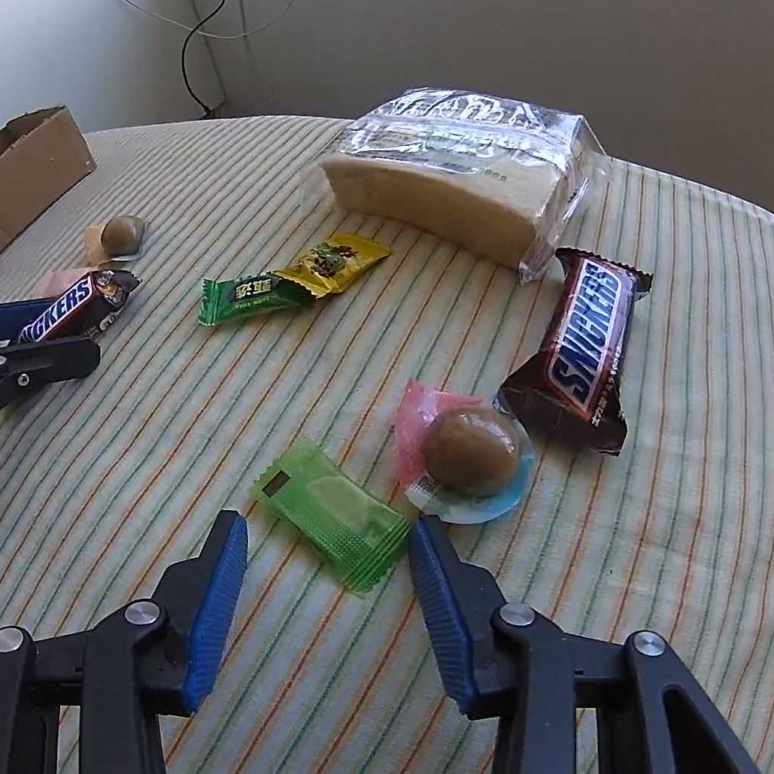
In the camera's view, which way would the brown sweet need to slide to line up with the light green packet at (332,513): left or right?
left
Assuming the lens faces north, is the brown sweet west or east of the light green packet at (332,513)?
east
